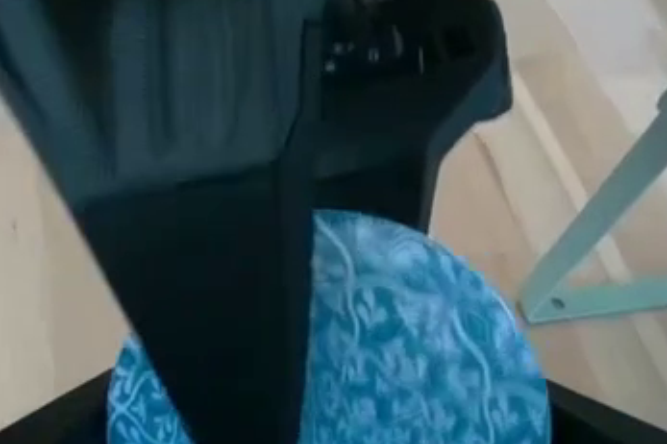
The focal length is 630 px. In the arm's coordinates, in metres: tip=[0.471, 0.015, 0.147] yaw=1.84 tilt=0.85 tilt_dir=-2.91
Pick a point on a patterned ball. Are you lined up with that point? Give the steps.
Patterned ball: pixel (348, 427)
Spot straight below the gripper: (326, 396)
Error right in the image ≈ 0.000 m
Error up in the image ≈ -0.011 m
Image right, in the arm's axes = (cos(yaw), sin(yaw)) = (cos(1.84), sin(1.84)) = (-0.266, 0.964)
Image up, in the arm's axes = (-sin(yaw), cos(yaw)) = (-0.964, -0.266)
Move = error right × image right + error up × image up = 0.000 × (-0.266, 0.964) + (-0.011) × (-0.964, -0.266) = (0.011, 0.003) m
New position = tip + move = (0.471, 0.015) + (0.011, 0.003) = (0.482, 0.018) m
Distance to move = √(0.011² + 0.003²) = 0.011 m
Lined up (within 0.02 m)? 0.011 < 0.02, so yes
